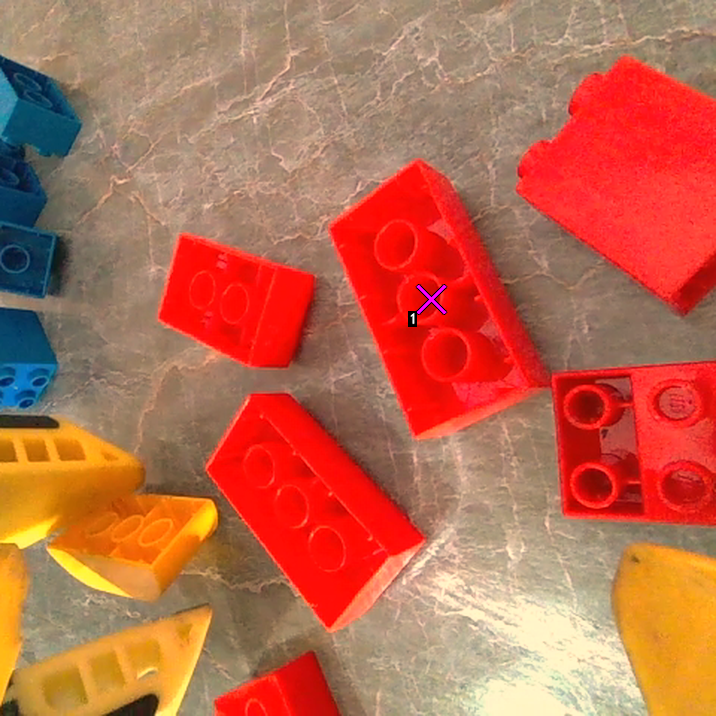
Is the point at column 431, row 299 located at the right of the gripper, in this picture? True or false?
True.
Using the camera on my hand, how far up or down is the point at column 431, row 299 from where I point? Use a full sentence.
The gripper-frame vertical offset from the gripper line to the point at column 431, row 299 comes out to 1.9 cm up.
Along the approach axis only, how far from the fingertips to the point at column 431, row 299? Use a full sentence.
Ignoring sideways offset, the point at column 431, row 299 is ahead of the fingertips along the approach axis by 7.3 cm.
